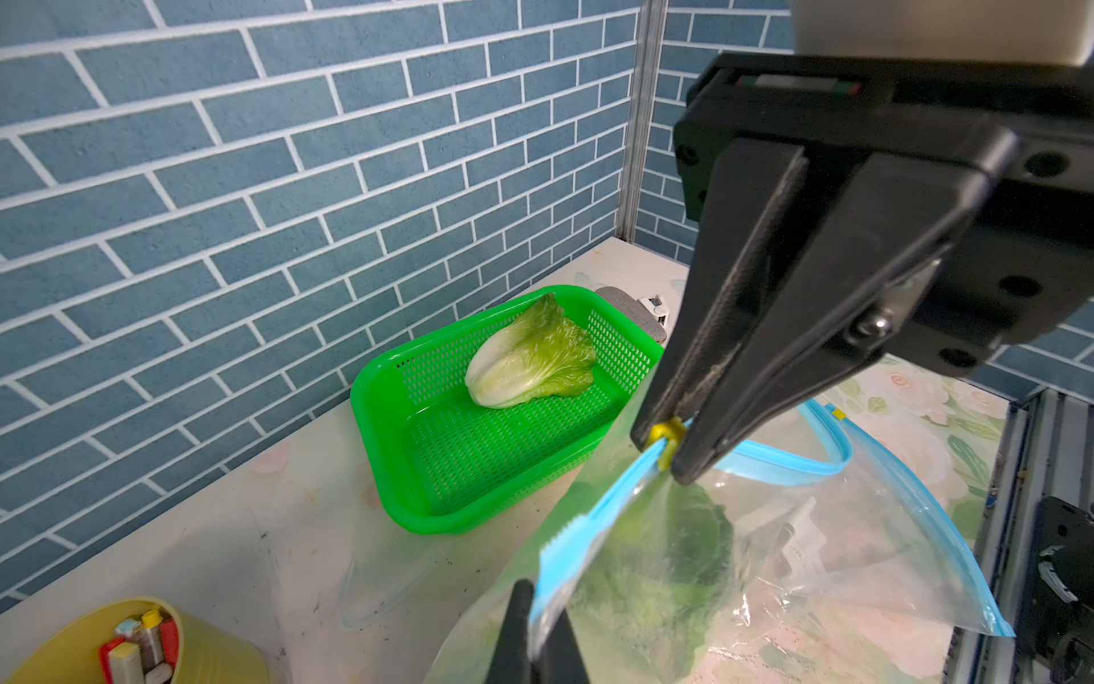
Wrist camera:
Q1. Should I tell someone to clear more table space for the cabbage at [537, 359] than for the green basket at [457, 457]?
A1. no

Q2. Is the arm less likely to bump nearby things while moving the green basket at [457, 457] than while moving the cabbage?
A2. no

